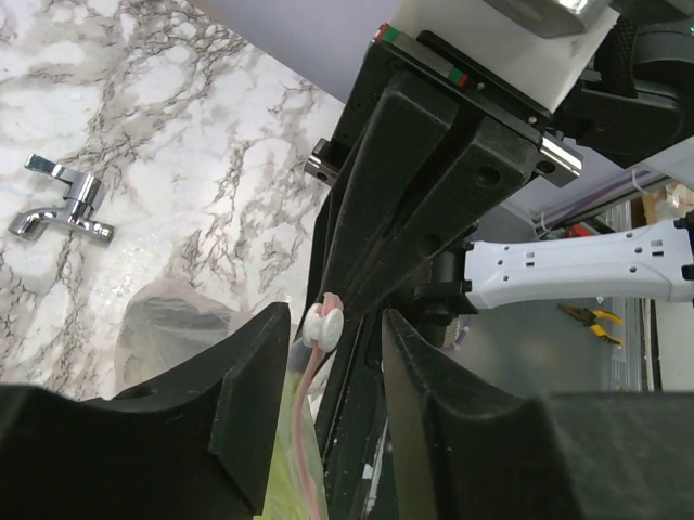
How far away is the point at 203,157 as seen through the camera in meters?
0.52

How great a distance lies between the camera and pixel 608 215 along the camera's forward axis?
2.968 ft

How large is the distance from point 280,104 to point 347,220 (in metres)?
0.50

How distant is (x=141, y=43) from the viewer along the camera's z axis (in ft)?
1.72

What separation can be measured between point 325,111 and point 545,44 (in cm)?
54.6

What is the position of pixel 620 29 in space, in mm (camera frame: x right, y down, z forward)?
(110, -96, 171)

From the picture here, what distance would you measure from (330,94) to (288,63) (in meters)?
0.08

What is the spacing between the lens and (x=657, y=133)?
0.19 meters

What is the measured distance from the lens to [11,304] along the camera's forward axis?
38.6 centimetres

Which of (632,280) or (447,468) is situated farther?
(632,280)

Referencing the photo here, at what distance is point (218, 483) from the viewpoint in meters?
0.07

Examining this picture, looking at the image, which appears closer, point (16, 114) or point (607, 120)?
point (607, 120)

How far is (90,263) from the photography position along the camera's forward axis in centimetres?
42.6

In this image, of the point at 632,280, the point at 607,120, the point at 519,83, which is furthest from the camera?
the point at 632,280

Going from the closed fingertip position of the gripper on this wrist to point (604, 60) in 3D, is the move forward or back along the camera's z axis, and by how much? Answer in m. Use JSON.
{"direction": "forward", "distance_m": 0.031}

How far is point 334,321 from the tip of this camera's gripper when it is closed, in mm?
13

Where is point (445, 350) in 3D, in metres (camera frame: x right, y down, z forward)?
(0.135, 0.121, 0.603)

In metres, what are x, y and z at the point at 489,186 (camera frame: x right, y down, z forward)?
(0.043, -0.024, 0.130)

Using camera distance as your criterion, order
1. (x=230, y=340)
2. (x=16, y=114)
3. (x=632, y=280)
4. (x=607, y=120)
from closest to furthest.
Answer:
(x=230, y=340) < (x=607, y=120) < (x=632, y=280) < (x=16, y=114)

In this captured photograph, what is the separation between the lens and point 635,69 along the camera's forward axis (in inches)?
7.00

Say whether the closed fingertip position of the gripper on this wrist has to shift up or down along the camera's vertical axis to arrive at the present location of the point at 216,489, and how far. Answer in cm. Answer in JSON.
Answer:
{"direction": "down", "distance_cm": 2.0}

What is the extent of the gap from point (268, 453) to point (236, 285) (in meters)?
0.40

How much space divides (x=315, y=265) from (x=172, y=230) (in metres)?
0.33

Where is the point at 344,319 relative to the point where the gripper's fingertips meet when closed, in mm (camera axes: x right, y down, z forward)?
(4, 3, 19)

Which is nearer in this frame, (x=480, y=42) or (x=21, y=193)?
(x=480, y=42)

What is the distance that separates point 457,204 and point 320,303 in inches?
2.52

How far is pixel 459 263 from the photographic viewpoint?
1.518 ft
